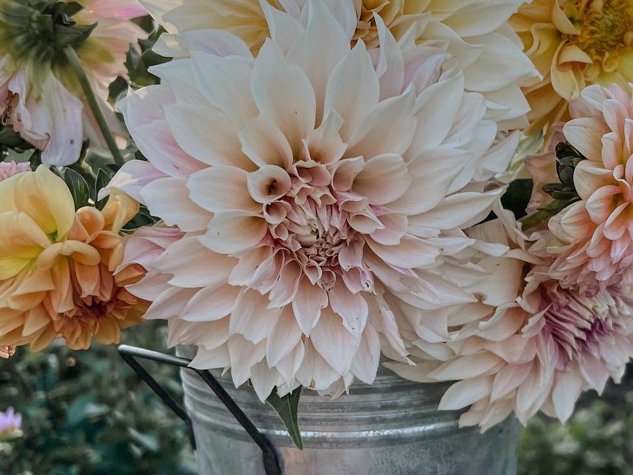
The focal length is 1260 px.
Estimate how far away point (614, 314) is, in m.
0.718
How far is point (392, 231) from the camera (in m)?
0.603
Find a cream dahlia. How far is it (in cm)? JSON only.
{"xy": [300, 196], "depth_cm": 60.0}
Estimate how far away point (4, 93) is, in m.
0.702
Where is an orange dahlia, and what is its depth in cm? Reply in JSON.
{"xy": [49, 266], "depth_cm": 61.8}
